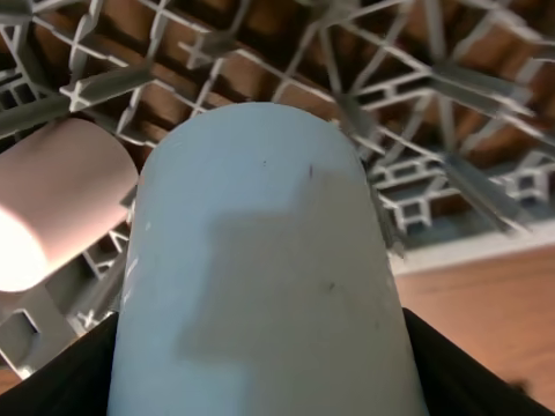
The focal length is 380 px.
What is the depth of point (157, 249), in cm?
7.9
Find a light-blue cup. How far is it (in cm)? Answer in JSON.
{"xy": [256, 231], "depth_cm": 7.4}
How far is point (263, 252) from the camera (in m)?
0.072
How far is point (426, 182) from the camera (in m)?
0.232
